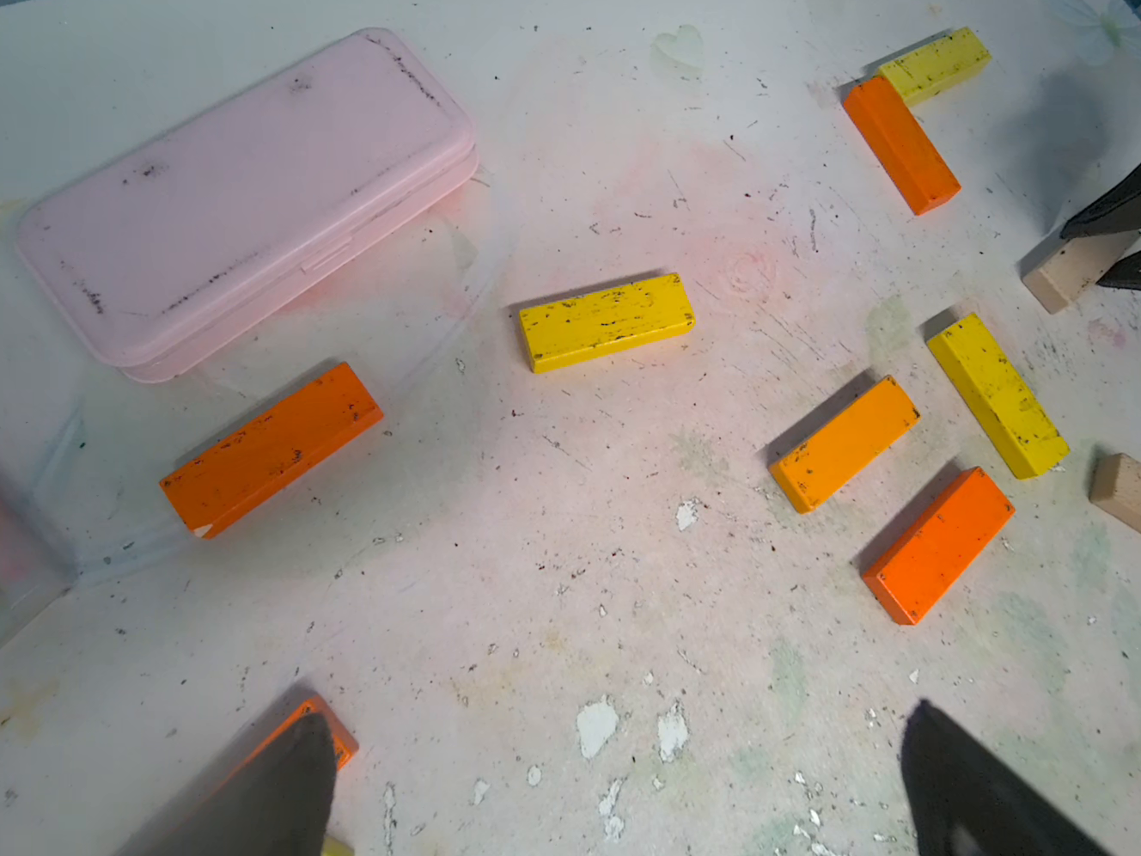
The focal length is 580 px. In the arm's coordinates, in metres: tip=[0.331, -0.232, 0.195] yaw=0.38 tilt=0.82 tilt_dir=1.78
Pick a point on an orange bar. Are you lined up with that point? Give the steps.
Orange bar: at (879, 113)
Spot straight below the gripper: (544, 645)
Error right in the image ≈ 0.197 m
Error up in the image ≈ 0.290 m
Image right, in the arm's axes = (cos(yaw), sin(yaw)) = (cos(0.38), sin(0.38)) = (0.929, 0.371)
Image up, in the arm's axes = (-sin(yaw), cos(yaw)) = (-0.371, 0.929)
Move = error right × image right + error up × image up = 0.197 × (0.929, 0.371) + 0.290 × (-0.371, 0.929) = (0.075, 0.342) m
Target = tip + move = (0.331, -0.232) + (0.075, 0.342) = (0.406, 0.110) m
Distance to move = √(0.075² + 0.342²) = 0.350 m
Lined up (within 0.02 m)? 0.350 ≥ 0.02, so no
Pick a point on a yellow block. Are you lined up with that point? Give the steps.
Yellow block: at (988, 382)
Spot straight below the gripper: (544, 645)
Error right in the image ≈ 0.242 m
Error up in the image ≈ 0.126 m
Image right, in the arm's axes = (cos(yaw), sin(yaw)) = (cos(0.38), sin(0.38)) = (0.929, 0.371)
Image up, in the arm's axes = (-sin(yaw), cos(yaw)) = (-0.371, 0.929)
Move = error right × image right + error up × image up = 0.242 × (0.929, 0.371) + 0.126 × (-0.371, 0.929) = (0.178, 0.207) m
Target = tip + move = (0.331, -0.232) + (0.178, 0.207) = (0.509, -0.025) m
Distance to move = √(0.178² + 0.207²) = 0.273 m
Lined up (within 0.02 m)? 0.273 ≥ 0.02, so no
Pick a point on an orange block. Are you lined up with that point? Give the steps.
Orange block: at (919, 567)
Spot straight below the gripper: (544, 645)
Error right in the image ≈ 0.185 m
Error up in the image ≈ 0.032 m
Image right, in the arm's axes = (cos(yaw), sin(yaw)) = (cos(0.38), sin(0.38)) = (0.929, 0.371)
Image up, in the arm's axes = (-sin(yaw), cos(yaw)) = (-0.371, 0.929)
Move = error right × image right + error up × image up = 0.185 × (0.929, 0.371) + 0.032 × (-0.371, 0.929) = (0.160, 0.098) m
Target = tip + move = (0.331, -0.232) + (0.160, 0.098) = (0.491, -0.134) m
Distance to move = √(0.160² + 0.098²) = 0.188 m
Lined up (within 0.02 m)? 0.188 ≥ 0.02, so no
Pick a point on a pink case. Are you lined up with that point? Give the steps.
Pink case: at (203, 231)
Spot straight below the gripper: (544, 645)
Error right in the image ≈ -0.162 m
Error up in the image ≈ 0.165 m
Image right, in the arm's axes = (cos(yaw), sin(yaw)) = (cos(0.38), sin(0.38)) = (0.929, 0.371)
Image up, in the arm's axes = (-sin(yaw), cos(yaw)) = (-0.371, 0.929)
Move = error right × image right + error up × image up = -0.162 × (0.929, 0.371) + 0.165 × (-0.371, 0.929) = (-0.212, 0.093) m
Target = tip + move = (0.331, -0.232) + (-0.212, 0.093) = (0.119, -0.139) m
Distance to move = √((-0.212)² + 0.093²) = 0.232 m
Lined up (within 0.02 m)? 0.232 ≥ 0.02, so no
